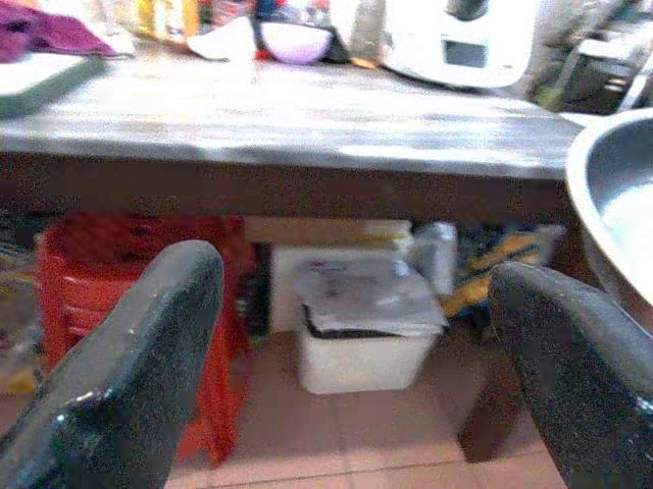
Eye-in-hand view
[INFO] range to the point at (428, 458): 93.6 cm
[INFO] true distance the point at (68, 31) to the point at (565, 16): 102.4 cm
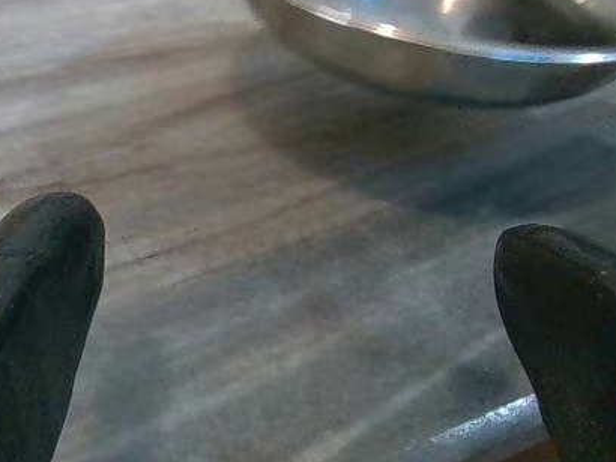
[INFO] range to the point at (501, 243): 10.6 cm
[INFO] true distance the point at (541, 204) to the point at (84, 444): 14.9 cm
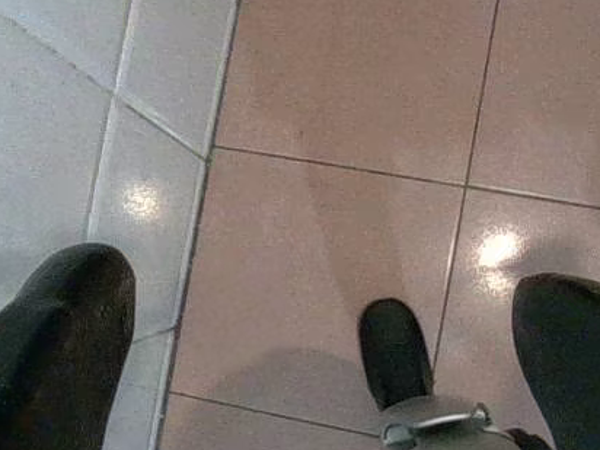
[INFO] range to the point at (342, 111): 66.4 cm
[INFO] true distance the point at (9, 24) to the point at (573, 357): 31.0 cm
